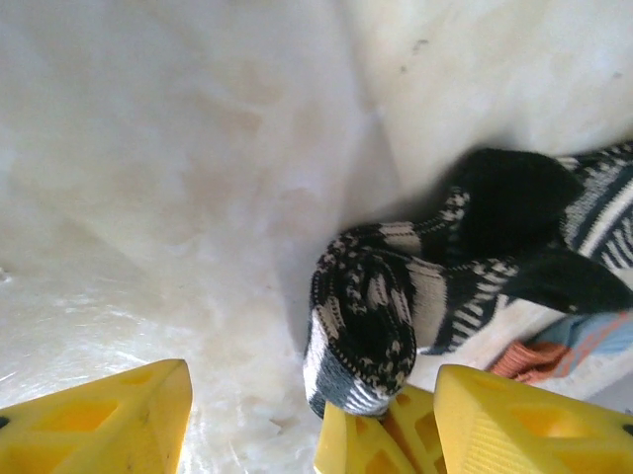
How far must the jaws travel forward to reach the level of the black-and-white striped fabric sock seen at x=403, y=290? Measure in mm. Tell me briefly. Close to 27 mm.
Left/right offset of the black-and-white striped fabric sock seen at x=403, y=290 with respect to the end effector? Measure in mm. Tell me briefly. From here, 26 mm to the right.
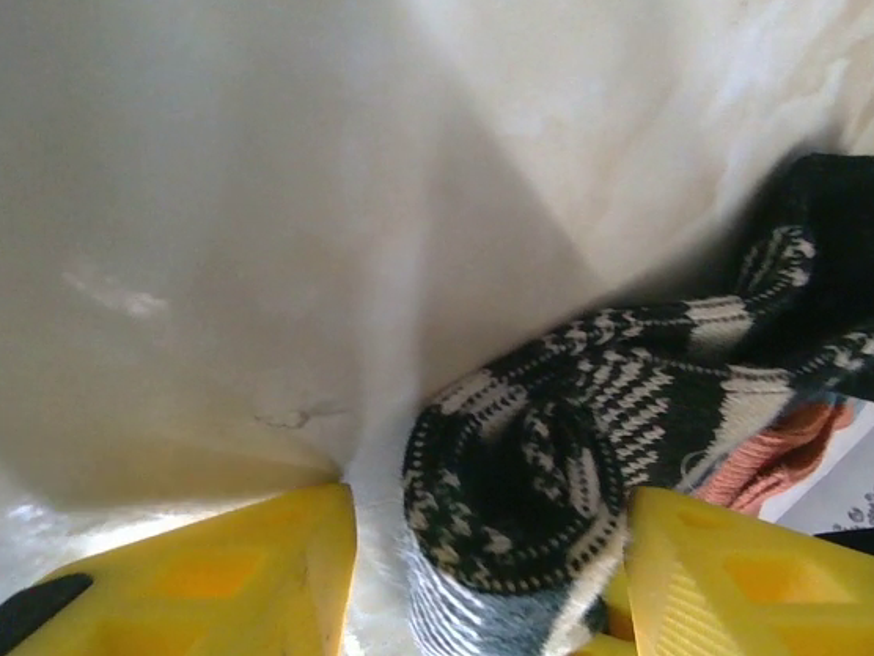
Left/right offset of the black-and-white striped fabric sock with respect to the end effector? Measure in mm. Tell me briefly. From here, 8 mm to the right.
